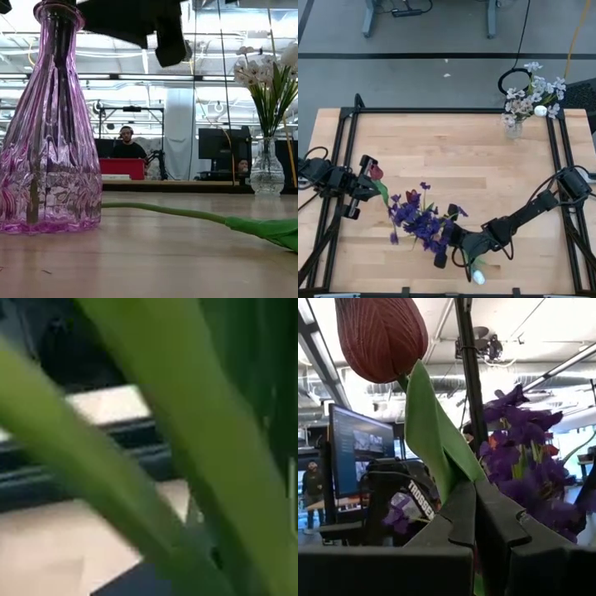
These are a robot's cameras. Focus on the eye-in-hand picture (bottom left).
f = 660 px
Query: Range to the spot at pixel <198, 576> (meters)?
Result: Seen from the camera, the spot at pixel <198, 576> lies at a depth of 0.071 meters.
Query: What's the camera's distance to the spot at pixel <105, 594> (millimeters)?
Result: In this image, the depth of the spot at pixel <105, 594> is roughly 78 millimeters.
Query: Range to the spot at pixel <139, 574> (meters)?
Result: The distance from the camera to the spot at pixel <139, 574> is 0.084 meters.
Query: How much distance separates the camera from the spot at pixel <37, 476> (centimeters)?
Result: The spot at pixel <37, 476> has a depth from the camera of 47.7 centimeters.
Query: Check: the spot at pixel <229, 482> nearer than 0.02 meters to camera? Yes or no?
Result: no
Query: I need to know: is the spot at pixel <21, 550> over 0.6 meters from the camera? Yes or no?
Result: no
